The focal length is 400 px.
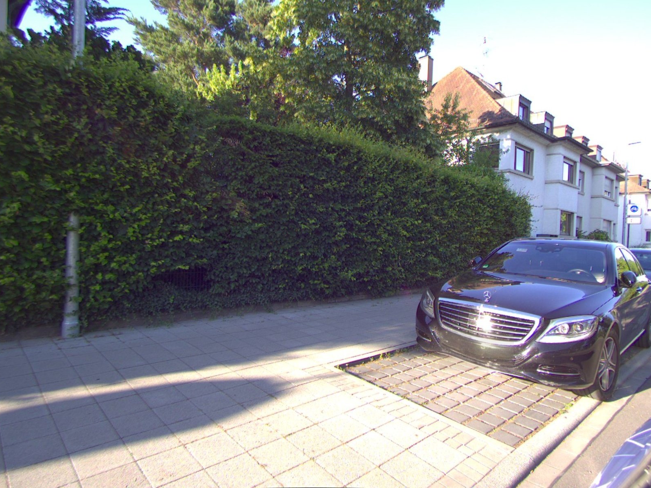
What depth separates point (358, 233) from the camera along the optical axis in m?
7.54

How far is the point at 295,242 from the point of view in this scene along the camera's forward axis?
6.71 metres

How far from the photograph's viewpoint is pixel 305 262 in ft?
22.9

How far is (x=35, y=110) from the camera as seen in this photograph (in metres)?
4.23

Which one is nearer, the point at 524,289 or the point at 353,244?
the point at 524,289

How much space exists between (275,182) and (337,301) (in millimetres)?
2554

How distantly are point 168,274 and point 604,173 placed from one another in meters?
32.5

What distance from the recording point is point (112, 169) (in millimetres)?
4758

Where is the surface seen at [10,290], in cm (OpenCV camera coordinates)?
(-339, 48, 427)

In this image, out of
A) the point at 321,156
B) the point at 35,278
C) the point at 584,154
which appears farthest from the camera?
the point at 584,154

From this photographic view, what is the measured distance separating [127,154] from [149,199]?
1.93 feet

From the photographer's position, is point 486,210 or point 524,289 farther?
point 486,210

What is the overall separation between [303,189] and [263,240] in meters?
1.06

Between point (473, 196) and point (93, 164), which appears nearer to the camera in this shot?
point (93, 164)

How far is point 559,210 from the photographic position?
22942mm

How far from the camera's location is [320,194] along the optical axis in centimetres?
693

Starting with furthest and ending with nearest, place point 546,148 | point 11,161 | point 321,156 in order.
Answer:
point 546,148
point 321,156
point 11,161

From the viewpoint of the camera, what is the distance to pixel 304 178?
22.4 feet

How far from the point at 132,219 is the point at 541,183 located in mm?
22907

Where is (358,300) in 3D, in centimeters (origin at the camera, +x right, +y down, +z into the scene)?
(64, 106, 796)

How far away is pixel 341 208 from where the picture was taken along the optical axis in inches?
288

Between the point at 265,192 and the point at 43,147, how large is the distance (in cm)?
311

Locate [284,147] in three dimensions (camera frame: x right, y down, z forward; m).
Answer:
(-0.67, -1.48, 6.43)
